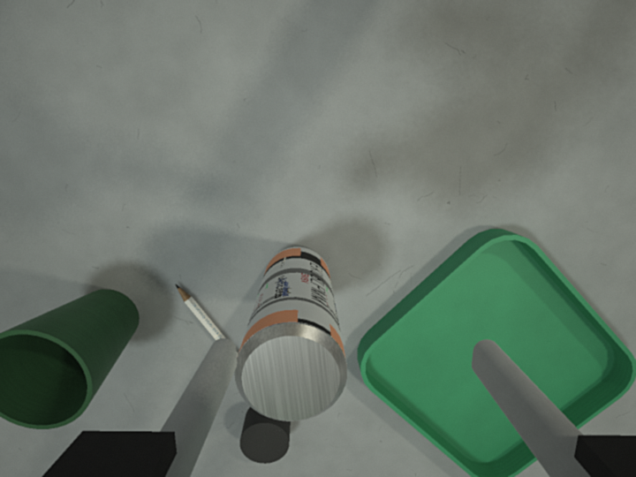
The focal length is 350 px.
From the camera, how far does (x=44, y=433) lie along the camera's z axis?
0.318m

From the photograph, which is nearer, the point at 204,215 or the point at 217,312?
the point at 204,215

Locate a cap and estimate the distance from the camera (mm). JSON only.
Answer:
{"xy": [264, 437], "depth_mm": 294}

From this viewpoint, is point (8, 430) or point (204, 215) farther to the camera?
point (8, 430)

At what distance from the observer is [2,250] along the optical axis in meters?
0.274

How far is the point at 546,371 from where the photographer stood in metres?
0.317

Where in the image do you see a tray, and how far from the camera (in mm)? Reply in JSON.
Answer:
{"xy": [507, 314], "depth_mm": 301}

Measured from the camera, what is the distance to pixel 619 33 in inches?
9.85

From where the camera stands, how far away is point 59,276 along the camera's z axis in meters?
0.281

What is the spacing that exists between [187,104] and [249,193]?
0.077 meters

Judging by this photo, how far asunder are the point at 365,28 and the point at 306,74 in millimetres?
52

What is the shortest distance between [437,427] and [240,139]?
1.033 feet

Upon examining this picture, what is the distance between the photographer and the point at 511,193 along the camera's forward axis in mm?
277

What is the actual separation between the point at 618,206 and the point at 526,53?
14.7 centimetres

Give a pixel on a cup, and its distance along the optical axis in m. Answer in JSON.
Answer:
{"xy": [52, 372], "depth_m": 0.250}

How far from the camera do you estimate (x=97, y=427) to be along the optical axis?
0.318 meters

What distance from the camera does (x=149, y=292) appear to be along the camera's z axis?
28.7cm

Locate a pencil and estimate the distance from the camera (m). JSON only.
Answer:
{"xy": [200, 314], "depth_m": 0.286}

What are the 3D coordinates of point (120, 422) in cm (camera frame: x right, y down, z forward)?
(-18.2, 17.0, 31.8)

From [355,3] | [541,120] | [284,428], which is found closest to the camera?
[355,3]

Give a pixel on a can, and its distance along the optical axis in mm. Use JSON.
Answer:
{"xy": [292, 341], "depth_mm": 154}

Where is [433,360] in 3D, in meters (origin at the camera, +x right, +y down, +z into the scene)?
(0.103, 0.110, 0.310)
